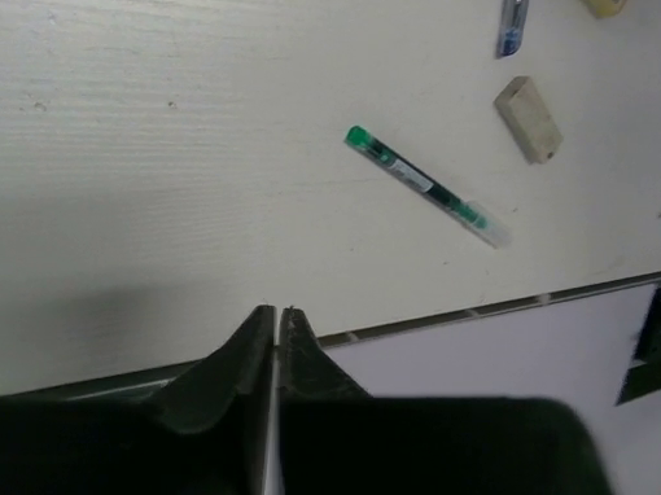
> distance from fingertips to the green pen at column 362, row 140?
Approx. 14.6 cm.
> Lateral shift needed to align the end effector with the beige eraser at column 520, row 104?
Right: 13.4 cm.
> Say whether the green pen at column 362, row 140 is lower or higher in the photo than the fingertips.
Higher.
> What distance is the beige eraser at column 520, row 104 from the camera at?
Approx. 29.2 cm.
